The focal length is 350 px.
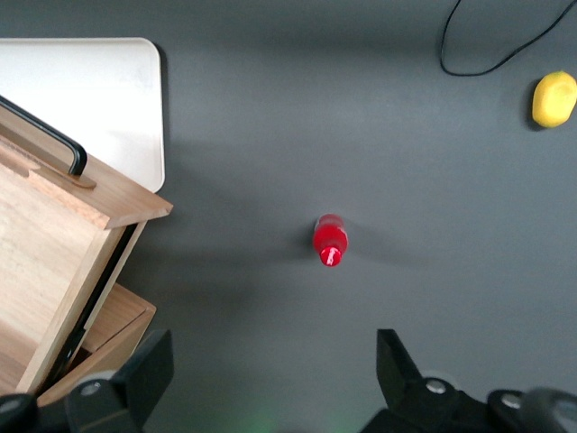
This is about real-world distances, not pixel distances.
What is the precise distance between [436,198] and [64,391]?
0.615 metres

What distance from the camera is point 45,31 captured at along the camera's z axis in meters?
0.605

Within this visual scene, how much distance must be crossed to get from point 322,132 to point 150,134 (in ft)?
1.010

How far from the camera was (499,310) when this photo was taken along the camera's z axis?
0.625 metres

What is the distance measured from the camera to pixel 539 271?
60.7 cm

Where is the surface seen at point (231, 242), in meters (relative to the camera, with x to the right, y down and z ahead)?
(-0.115, 0.047, 0.645)

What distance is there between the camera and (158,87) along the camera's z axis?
604 millimetres

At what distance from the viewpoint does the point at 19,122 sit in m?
0.379

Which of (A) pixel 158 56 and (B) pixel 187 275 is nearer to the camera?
(A) pixel 158 56

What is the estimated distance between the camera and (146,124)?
619 mm

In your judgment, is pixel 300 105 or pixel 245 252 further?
pixel 245 252

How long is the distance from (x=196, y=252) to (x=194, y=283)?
0.208 ft

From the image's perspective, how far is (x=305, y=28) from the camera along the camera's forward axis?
0.569 m

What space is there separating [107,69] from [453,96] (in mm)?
595

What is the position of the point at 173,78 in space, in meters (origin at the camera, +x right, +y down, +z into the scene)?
(-0.208, -0.241, 0.601)

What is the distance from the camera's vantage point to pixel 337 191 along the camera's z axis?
2.008 ft

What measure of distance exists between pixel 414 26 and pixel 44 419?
642 mm

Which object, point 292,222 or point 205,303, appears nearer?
point 292,222

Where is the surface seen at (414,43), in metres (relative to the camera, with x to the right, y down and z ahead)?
(0.196, -0.281, 0.559)

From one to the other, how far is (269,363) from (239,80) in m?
0.531

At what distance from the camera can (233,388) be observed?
0.699 m
